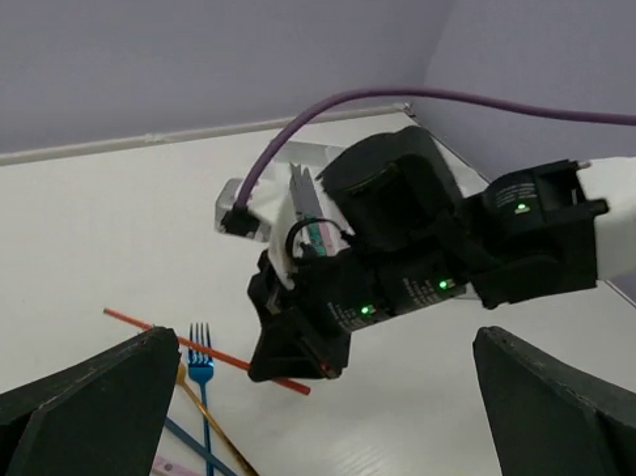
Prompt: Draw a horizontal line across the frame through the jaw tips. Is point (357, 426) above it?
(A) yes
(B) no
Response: (B)

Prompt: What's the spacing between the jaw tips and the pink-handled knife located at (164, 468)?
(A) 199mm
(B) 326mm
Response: (B)

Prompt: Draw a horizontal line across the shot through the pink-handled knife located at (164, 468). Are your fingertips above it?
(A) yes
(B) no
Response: (A)

